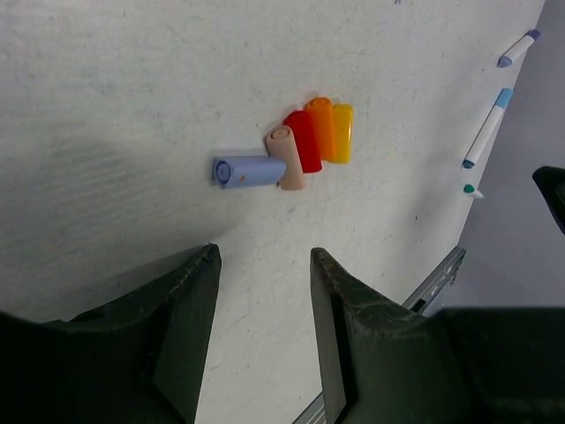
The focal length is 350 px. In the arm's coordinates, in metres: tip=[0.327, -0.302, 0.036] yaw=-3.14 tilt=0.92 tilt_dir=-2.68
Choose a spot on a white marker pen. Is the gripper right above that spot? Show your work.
White marker pen: at (497, 112)
Going straight down, the gripper lands at: (232, 237)
Error right in the image ≈ 0.440 m
Error up in the image ≈ -0.020 m, ignoring height (the point only appears above the landing spot because of the viewpoint)
Image right, in the arm's axes = (cos(yaw), sin(yaw)) = (cos(-3.14), sin(-3.14)) = (-1.000, -0.002)
Image up, in the arm's axes = (-sin(yaw), cos(yaw)) = (0.002, -1.000)
Move = error right × image right + error up × image up = 0.440 × (-1.000, -0.002) + (-0.020) × (0.002, -1.000) = (-0.440, 0.019) m
New position = tip + move = (0.327, -0.302) + (-0.440, 0.019) = (-0.113, -0.283) m
Distance to move = √((-0.440)² + 0.019²) = 0.440 m
Lined up (within 0.02 m)? 0.440 ≥ 0.02, so no
